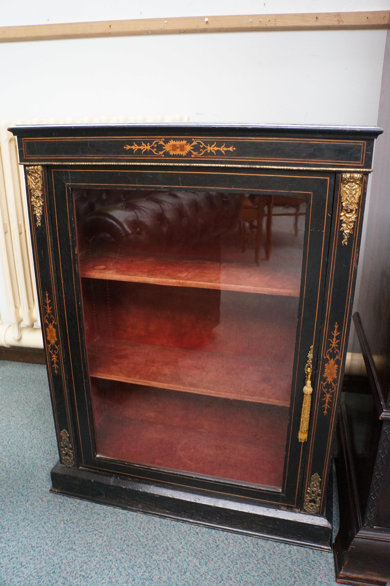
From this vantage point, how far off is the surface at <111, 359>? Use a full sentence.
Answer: In camera coordinates, the surface at <111, 359> has a depth of 1.48 metres.
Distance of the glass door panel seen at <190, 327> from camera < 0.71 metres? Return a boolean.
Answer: false
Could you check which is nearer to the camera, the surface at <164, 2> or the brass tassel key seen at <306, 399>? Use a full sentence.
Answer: Between the surface at <164, 2> and the brass tassel key seen at <306, 399>, the one that comes first in depth is the brass tassel key seen at <306, 399>.
